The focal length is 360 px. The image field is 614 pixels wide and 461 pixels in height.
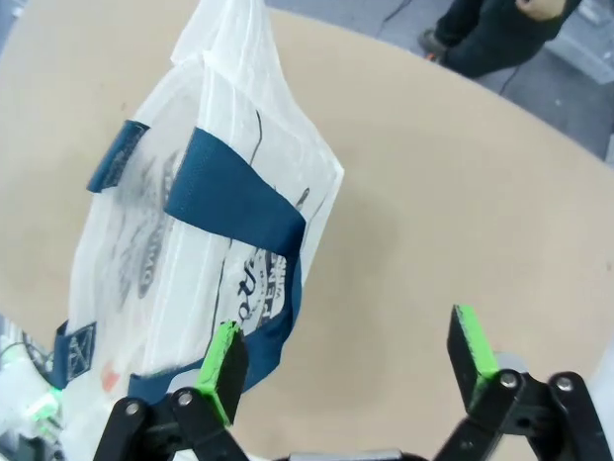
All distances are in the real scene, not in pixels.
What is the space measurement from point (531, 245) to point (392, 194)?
21.0cm

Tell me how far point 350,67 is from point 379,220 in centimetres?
19.6

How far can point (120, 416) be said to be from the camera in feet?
0.268

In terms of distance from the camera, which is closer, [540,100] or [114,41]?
[114,41]

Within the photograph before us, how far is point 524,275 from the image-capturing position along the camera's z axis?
422 mm

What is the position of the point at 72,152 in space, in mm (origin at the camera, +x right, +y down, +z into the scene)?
(-345, -116, 443)

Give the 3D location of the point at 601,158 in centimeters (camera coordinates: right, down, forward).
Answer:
(136.1, -34.1, 123.7)

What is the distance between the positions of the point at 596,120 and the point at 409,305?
1.585 metres

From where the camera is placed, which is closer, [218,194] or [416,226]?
[218,194]

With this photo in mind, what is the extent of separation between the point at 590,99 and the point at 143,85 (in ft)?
5.877

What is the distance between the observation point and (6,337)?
2.077ft

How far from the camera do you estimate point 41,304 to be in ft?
1.510

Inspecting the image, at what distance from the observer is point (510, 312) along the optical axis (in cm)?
42.5

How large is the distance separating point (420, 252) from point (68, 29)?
0.647 m

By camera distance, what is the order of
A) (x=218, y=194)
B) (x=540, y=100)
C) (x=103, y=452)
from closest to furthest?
1. (x=103, y=452)
2. (x=218, y=194)
3. (x=540, y=100)

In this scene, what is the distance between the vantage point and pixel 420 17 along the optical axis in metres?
1.247

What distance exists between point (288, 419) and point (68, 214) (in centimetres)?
43.3

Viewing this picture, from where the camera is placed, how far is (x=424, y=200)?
0.424 m

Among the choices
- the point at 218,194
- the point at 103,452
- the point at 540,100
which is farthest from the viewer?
the point at 540,100

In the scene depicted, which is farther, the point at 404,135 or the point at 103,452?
the point at 404,135

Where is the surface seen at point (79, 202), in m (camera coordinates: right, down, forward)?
(-0.328, -0.042, 0.446)

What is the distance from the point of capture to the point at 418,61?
1.365 ft

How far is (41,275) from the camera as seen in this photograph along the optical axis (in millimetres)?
457
